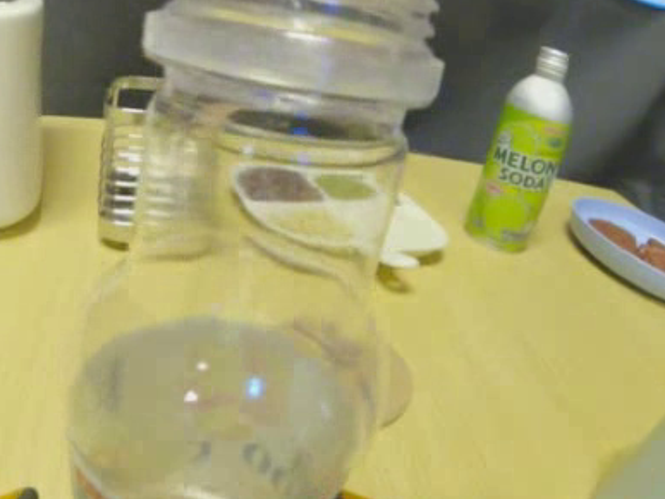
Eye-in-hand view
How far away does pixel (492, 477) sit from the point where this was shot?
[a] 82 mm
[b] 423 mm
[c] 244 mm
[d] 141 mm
c
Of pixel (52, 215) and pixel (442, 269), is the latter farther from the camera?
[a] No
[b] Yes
b
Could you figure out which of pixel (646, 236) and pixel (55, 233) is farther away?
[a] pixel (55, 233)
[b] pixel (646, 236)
b
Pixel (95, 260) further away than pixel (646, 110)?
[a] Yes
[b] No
b
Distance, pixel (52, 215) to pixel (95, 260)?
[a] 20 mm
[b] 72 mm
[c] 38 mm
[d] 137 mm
b
